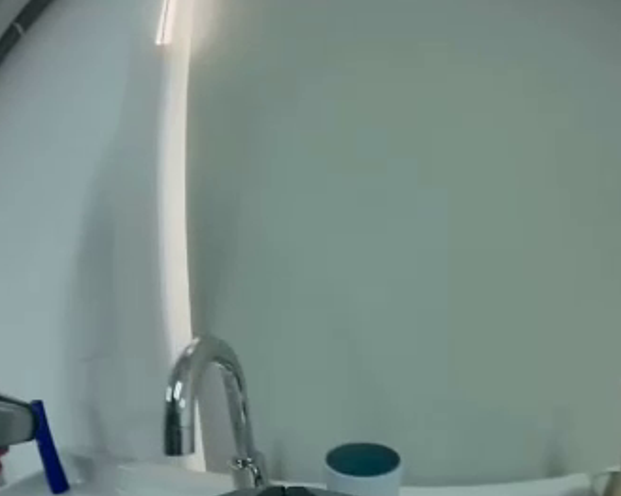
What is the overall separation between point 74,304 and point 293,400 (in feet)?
1.64

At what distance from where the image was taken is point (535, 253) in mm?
403

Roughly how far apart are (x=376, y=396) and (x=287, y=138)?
1.615ft

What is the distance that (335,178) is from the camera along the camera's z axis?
0.51 meters

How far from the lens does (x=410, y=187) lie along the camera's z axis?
47.6 centimetres

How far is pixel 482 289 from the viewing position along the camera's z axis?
16.26 inches

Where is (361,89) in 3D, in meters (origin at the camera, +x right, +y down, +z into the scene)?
(0.094, -0.299, 0.537)

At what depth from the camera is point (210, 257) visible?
0.55 m

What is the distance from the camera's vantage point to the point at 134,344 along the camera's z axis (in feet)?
1.44

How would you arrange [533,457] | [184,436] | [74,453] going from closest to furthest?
[184,436]
[533,457]
[74,453]

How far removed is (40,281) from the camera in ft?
1.75

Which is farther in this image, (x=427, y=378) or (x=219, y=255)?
(x=219, y=255)

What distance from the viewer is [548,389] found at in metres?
0.35

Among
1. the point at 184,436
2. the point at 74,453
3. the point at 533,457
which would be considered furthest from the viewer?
the point at 74,453

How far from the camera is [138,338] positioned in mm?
444

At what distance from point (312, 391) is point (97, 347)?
0.43 m

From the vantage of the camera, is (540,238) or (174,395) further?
(540,238)

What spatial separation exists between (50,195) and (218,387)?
0.63m

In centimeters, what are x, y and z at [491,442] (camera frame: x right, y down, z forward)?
(30.9, 29.2, 34.8)

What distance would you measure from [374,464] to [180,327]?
1.449 feet

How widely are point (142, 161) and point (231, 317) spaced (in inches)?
14.40

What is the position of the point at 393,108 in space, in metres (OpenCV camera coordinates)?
(0.145, -0.253, 0.513)

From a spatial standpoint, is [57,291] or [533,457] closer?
[533,457]
